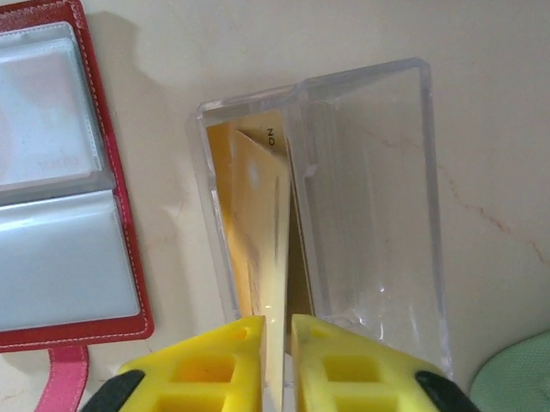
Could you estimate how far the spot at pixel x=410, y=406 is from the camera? Depth: 56 mm.
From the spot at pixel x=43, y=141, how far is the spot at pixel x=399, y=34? The distance is about 158 mm.
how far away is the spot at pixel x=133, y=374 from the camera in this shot It's about 62 mm away.
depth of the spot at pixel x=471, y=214 About 159 mm.
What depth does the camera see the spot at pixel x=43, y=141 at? It's roughly 154 mm from the lens.
